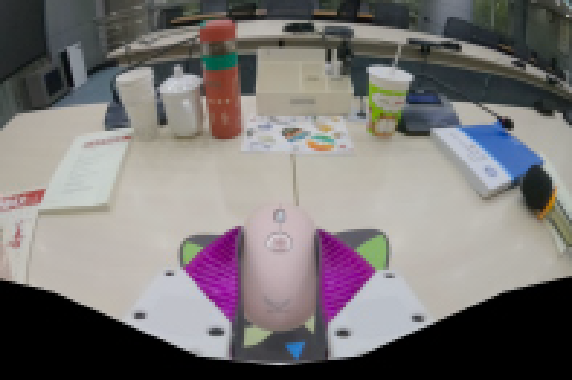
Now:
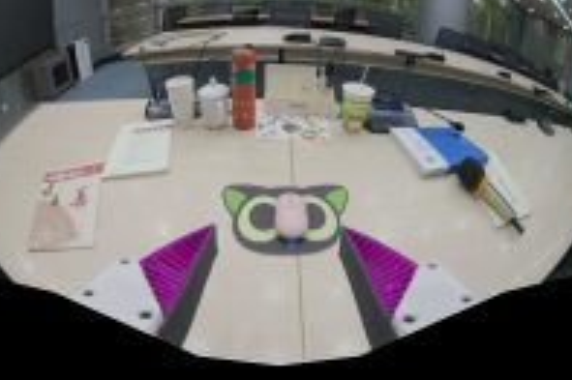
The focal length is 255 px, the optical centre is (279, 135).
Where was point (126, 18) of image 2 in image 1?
[122, 22]
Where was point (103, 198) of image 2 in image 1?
[38, 239]
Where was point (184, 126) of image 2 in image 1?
[144, 136]
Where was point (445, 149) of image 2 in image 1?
[502, 155]
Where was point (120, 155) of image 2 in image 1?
[63, 178]
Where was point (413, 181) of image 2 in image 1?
[472, 205]
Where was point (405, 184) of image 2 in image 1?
[464, 213]
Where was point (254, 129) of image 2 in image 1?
[240, 137]
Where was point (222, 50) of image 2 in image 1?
hidden
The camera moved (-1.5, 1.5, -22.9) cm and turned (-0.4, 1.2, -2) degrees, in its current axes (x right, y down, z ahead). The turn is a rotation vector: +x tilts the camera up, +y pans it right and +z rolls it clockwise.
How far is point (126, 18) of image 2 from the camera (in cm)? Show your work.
Match in image 1: (122, 22)
Lens distortion: too large to triangulate
Estimated depth ≈ 430.6 cm
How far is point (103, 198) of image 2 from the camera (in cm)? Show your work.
Match in image 1: (38, 239)
Lens distortion: too large to triangulate
Estimated depth ≈ 44.9 cm
